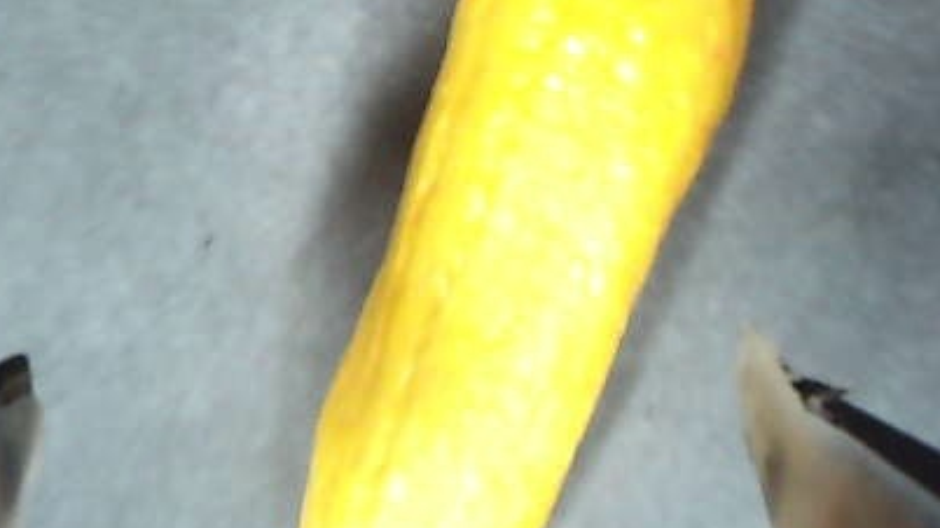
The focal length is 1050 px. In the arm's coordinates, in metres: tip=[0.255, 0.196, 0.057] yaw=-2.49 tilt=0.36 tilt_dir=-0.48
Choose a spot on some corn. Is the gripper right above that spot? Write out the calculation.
Corn: at (534, 253)
Where the gripper would land: (405, 374)
Error right in the image ≈ 0.016 m
Error up in the image ≈ 0.016 m
Image right, in the arm's axes = (cos(yaw), sin(yaw)) = (cos(-2.49), sin(-2.49)) = (-0.795, -0.606)
Image up, in the arm's axes = (-sin(yaw), cos(yaw)) = (0.606, -0.795)
Move = error right × image right + error up × image up = 0.016 × (-0.795, -0.606) + 0.016 × (0.606, -0.795) = (-0.003, -0.022) m
Target = tip + move = (0.255, 0.196) + (-0.003, -0.022) = (0.252, 0.174) m
Distance to move = √((-0.003)² + (-0.022)²) = 0.022 m
Lined up (within 0.02 m)? 0.022 ≥ 0.02, so no
